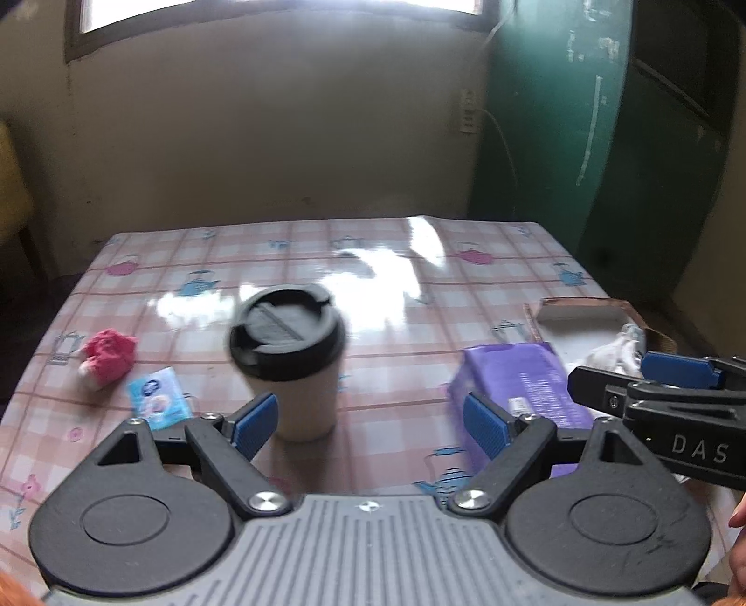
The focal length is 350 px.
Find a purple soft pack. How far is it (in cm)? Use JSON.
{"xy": [518, 387], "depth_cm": 24.2}
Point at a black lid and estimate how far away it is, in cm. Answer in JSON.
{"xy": [289, 364], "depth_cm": 19.8}
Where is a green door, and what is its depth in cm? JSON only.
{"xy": [550, 116], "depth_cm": 70.6}
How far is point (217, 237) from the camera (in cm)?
50.7
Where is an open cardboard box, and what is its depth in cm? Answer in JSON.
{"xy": [582, 317], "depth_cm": 40.9}
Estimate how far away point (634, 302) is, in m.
0.958
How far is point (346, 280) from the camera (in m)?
0.445
